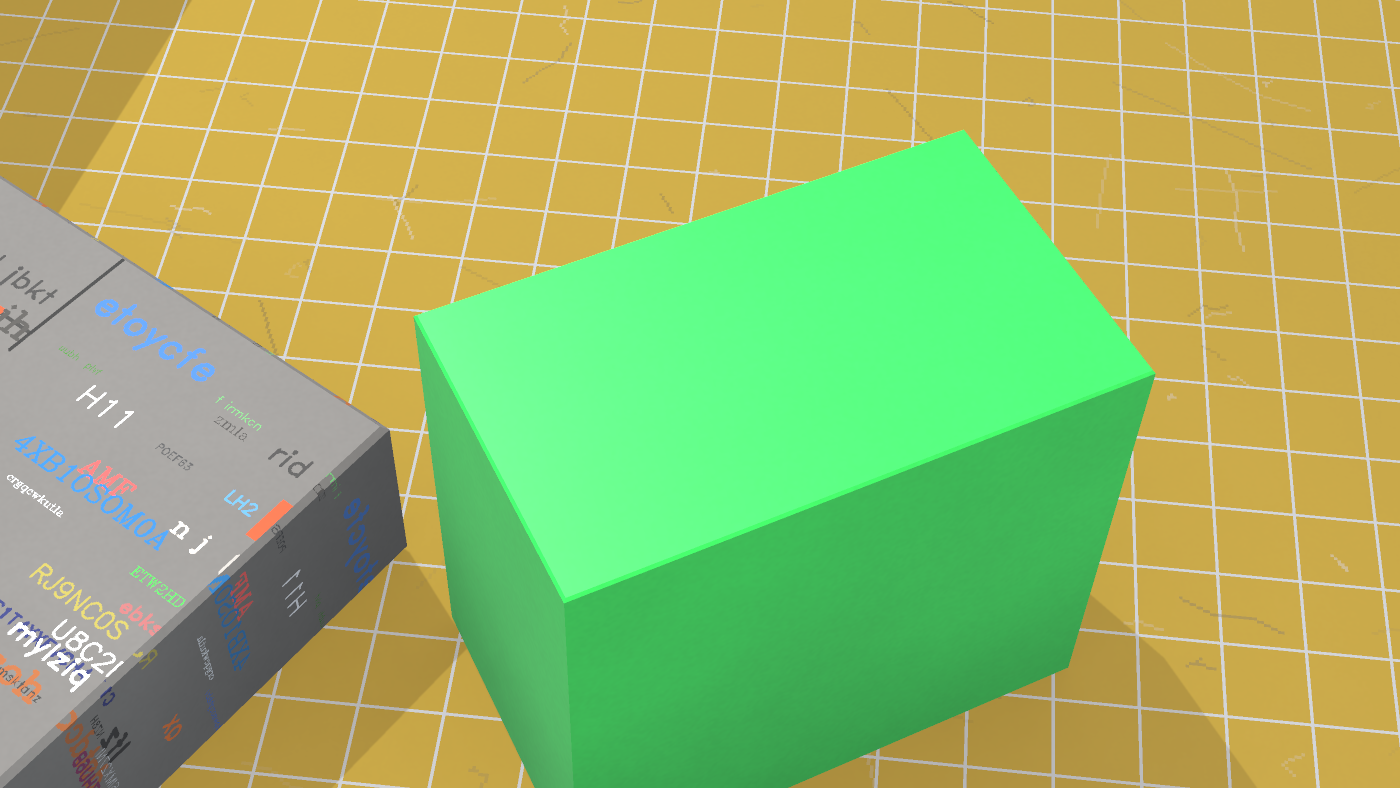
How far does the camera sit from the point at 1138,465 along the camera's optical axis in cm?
29.9

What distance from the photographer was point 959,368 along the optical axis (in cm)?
23.0

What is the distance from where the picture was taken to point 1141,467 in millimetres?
299

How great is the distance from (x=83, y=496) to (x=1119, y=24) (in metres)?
0.190

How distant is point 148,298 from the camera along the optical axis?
0.278 meters

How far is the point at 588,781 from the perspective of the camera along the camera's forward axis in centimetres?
24.1

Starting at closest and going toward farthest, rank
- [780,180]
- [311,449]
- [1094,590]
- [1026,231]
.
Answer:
[1026,231] → [311,449] → [1094,590] → [780,180]

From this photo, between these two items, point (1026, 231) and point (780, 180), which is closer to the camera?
point (1026, 231)

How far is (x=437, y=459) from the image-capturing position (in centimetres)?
25.0

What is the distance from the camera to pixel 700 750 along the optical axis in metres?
0.248

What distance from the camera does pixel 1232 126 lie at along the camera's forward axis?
0.342 m

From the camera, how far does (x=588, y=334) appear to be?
23.2 centimetres

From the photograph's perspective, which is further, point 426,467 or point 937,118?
point 937,118

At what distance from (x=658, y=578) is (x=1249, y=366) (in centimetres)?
12.9

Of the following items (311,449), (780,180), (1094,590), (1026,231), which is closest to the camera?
(1026,231)

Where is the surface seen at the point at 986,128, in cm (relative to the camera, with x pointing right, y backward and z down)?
(4.6, -34.0, -4.2)

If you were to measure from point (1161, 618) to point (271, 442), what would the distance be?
0.388 ft

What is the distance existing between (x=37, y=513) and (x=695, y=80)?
136mm

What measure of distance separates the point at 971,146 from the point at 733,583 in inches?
2.49

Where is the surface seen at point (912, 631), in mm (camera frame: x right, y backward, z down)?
(25, -250, 28)

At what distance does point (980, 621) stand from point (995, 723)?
23 mm

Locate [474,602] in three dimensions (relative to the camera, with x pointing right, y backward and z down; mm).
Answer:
(-27, -260, 25)
